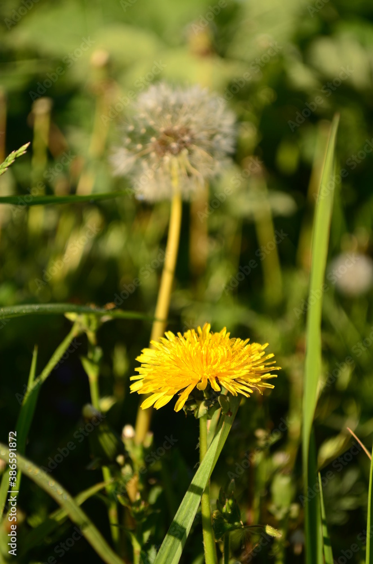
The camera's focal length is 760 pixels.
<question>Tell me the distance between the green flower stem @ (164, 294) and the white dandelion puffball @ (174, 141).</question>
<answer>Approx. 5.6 centimeters</answer>
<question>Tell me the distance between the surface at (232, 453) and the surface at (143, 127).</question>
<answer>Approx. 12.4 centimeters</answer>
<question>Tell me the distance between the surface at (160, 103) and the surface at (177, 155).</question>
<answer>Approx. 2.4 centimeters</answer>
